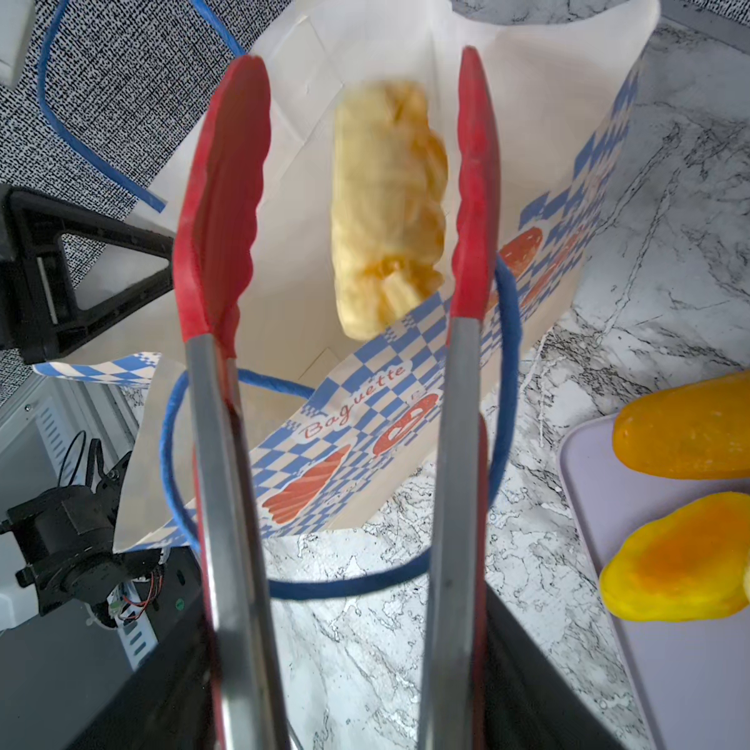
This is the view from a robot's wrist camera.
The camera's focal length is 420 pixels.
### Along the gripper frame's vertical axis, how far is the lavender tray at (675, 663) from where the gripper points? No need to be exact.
23 cm down.

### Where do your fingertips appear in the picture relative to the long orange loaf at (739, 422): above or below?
Below.

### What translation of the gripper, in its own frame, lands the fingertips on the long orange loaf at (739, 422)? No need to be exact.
27 cm to the right, 7 cm down, 17 cm forward.

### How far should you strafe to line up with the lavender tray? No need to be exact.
24 cm to the right.

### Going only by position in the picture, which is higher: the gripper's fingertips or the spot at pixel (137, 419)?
The spot at pixel (137, 419).

